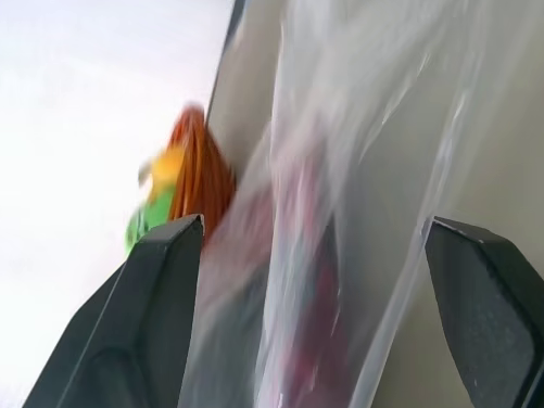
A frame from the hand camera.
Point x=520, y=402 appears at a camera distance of 0.07 meters.
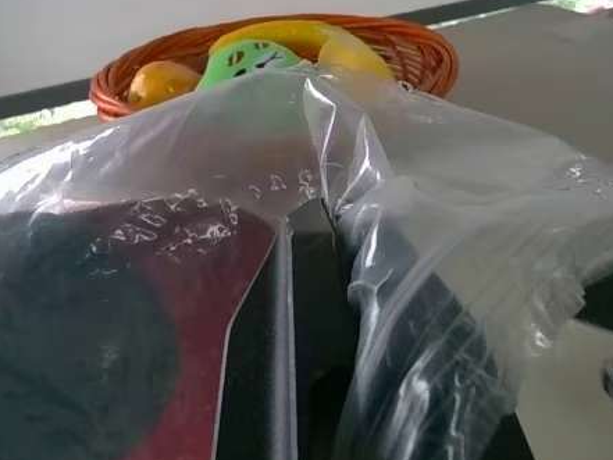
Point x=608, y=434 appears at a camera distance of 0.19 meters.
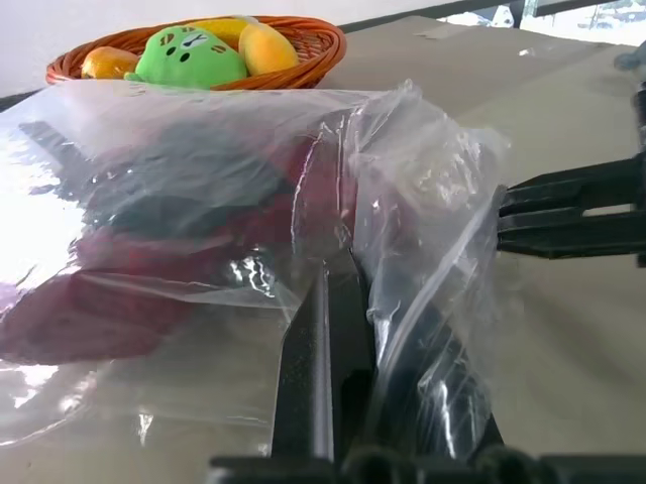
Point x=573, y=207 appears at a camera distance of 0.13 meters.
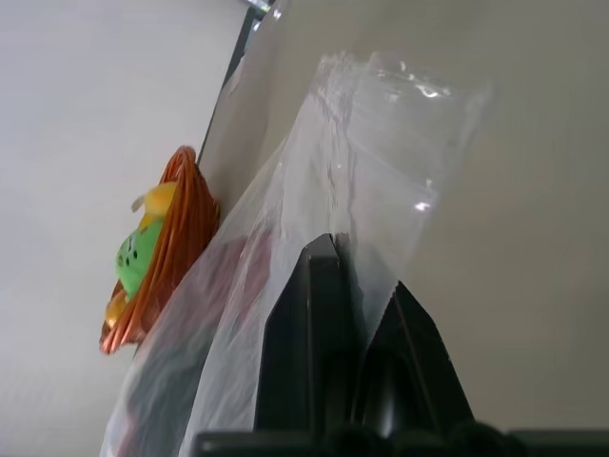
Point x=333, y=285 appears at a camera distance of 0.07 meters.
